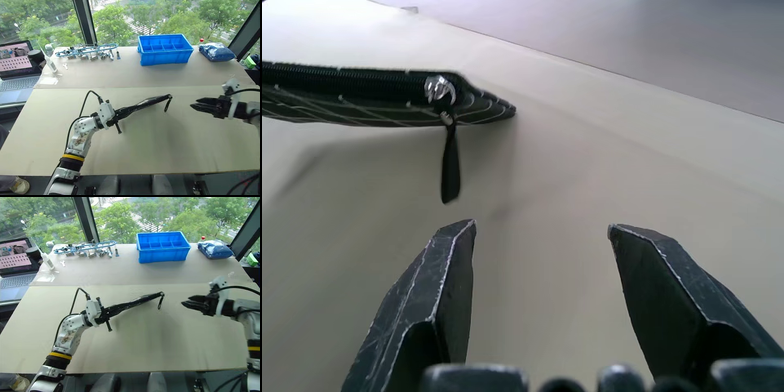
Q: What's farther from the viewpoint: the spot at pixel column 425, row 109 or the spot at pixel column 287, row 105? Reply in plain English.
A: Farther: the spot at pixel column 287, row 105
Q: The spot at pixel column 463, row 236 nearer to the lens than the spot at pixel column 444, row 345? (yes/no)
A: No.
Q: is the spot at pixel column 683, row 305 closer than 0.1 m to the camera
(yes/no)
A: Yes.
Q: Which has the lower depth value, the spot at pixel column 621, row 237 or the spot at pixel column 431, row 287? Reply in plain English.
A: Should be the spot at pixel column 431, row 287.
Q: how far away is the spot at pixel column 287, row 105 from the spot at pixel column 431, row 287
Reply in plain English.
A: Around 0.199 m, point to point.
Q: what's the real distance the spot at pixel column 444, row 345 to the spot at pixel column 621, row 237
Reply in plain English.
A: I get 0.055 m.
